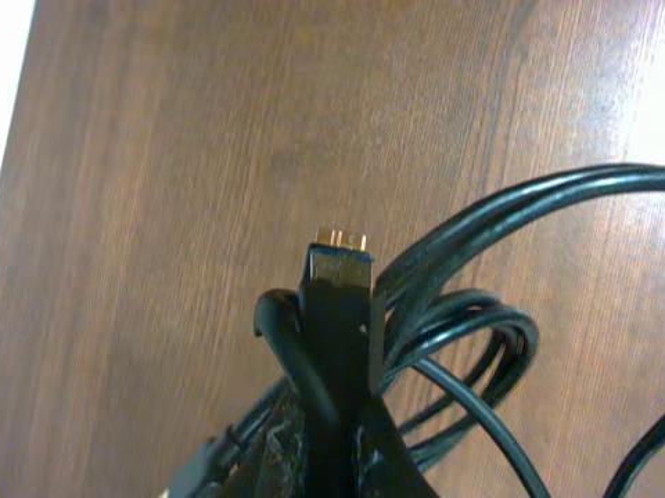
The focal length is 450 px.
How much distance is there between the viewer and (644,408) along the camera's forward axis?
10.90 inches

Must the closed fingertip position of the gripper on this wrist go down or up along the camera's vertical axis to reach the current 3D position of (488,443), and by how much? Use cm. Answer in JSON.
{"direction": "down", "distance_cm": 9.6}

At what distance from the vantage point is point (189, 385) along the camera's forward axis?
13.84 inches

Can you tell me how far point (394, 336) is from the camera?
115 millimetres

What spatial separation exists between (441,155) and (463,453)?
20.5 centimetres

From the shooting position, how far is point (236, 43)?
35.7 centimetres

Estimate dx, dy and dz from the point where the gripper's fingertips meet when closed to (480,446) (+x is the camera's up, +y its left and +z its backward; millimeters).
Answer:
(-99, -98, -203)

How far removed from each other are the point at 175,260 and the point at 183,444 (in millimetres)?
144

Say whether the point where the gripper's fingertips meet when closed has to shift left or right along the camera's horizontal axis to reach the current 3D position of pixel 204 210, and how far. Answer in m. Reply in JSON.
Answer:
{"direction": "left", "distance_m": 0.102}

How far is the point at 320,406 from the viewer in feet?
0.271

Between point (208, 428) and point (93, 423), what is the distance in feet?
0.342

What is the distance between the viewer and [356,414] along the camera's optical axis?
85mm

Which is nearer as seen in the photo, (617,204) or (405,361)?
(405,361)

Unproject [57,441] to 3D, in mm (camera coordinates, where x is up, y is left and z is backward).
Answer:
(-162, 231, -377)

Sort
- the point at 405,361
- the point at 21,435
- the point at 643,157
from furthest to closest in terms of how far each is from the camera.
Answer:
the point at 21,435 → the point at 643,157 → the point at 405,361

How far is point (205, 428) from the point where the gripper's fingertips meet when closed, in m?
0.289

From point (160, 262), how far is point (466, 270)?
0.777ft

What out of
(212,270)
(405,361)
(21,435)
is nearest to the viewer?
(405,361)

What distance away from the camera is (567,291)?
29.1 cm

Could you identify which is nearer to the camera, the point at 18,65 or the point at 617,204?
the point at 617,204

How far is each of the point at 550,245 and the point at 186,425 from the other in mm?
299

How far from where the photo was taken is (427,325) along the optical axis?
0.128 meters

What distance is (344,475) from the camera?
3.15 inches

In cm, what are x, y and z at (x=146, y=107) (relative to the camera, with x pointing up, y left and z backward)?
(11.7, 15.4, -37.4)

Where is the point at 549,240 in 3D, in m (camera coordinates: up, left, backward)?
(0.006, -0.144, -0.295)

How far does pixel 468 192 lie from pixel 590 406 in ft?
0.524

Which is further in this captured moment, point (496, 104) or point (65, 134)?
point (65, 134)
